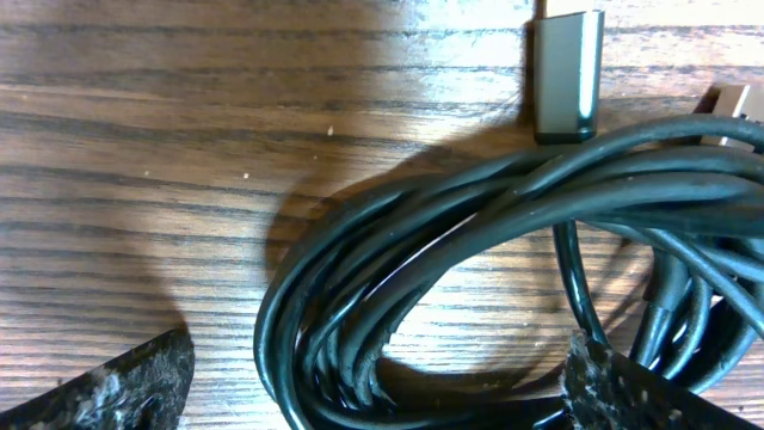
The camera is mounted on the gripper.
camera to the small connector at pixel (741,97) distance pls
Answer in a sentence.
I'd say 7.9 cm.
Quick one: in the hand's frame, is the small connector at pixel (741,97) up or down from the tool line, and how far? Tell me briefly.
Should be 5.9 cm up.
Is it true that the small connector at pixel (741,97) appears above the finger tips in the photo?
Yes.
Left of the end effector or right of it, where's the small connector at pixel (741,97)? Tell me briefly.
right
